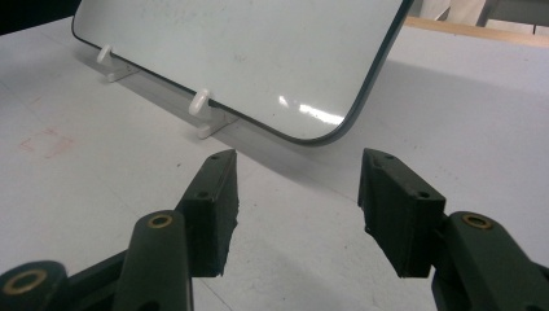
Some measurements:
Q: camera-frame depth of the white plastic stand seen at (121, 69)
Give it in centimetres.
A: ~31.9cm.
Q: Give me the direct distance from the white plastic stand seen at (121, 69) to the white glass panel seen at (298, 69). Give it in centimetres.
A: ~23.7cm.
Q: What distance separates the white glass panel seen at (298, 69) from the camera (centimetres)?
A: ~18.5cm.
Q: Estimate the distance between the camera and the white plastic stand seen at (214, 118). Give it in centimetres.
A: ~22.8cm.
